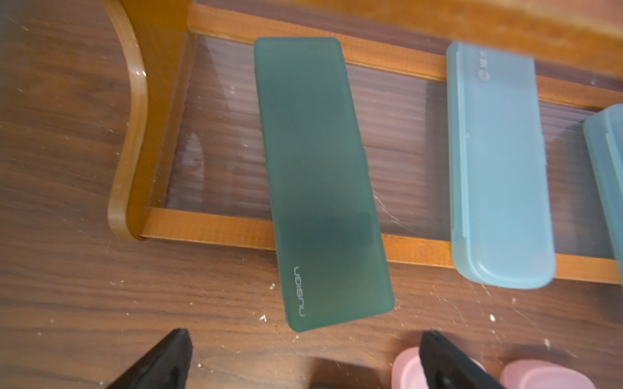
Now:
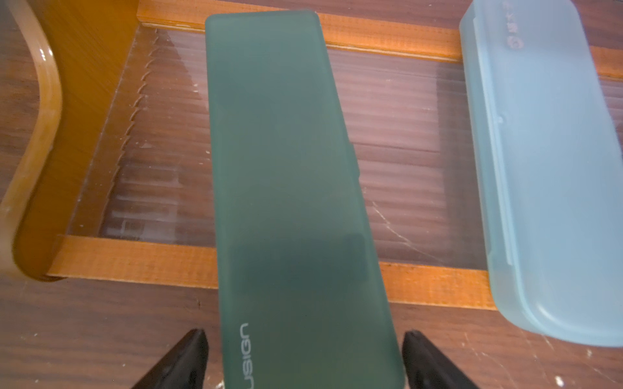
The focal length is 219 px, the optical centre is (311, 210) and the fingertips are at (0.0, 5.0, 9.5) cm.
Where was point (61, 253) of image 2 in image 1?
[149, 220]
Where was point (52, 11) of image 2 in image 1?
[144, 36]
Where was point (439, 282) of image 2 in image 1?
[418, 248]
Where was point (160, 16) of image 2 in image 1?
[206, 26]
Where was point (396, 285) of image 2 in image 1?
[389, 249]
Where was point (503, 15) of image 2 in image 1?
[478, 51]
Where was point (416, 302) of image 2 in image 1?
[401, 261]
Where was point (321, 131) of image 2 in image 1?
[342, 138]
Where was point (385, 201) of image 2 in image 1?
[382, 190]
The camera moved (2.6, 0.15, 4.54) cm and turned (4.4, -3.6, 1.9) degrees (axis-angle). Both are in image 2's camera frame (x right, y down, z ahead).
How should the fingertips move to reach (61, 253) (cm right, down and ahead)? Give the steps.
Same point in image 1: (149, 220)
Lens distortion: small
With the camera's turn undone = (149, 220) rotated by (-4.4, 3.6, -1.9) degrees = (169, 241)
Parallax in x = 169 - 61 = 108 px
Pixels from centre = 169 - 311 = -142 px
Depth = (focal length * move right - pixels from centre * move ahead) / parallax = (219 * 2.6 - (-142) * 4.54) / 108 = (569.4 - (-644.68)) / 108 = 1214.08 / 108 = 11.2 cm
Right of the camera ≈ -12.9 cm
Down from the camera ≈ 2.0 cm
From the fingertips = (right, down, depth) - fingertips = (-12.9, 2.0, 11.2) - (0.0, 5.0, 9.5) = (-12.9, -3.0, 1.7) cm
Is that point where the fingertips would close? no
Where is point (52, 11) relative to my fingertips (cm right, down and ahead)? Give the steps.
Same point in image 1: (144, 36)
Lens distortion: small
With the camera's turn undone = (144, 36) rotated by (-4.4, 3.6, -1.9) degrees = (168, 73)
Parallax in x = 168 - 52 = 116 px
Pixels from centre = 168 - 311 = -143 px
Depth = (focal length * move right - pixels from centre * move ahead) / parallax = (219 * 2.6 - (-143) * 4.54) / 116 = (569.4 - (-649.22)) / 116 = 1218.62 / 116 = 10.5 cm
Right of the camera ≈ -12.4 cm
Down from the camera ≈ -9.0 cm
From the fingertips = (right, down, depth) - fingertips = (-12.4, -9.0, 10.5) - (0.0, 5.0, 9.5) = (-12.4, -14.0, 1.0) cm
Is that point where the fingertips would close? no
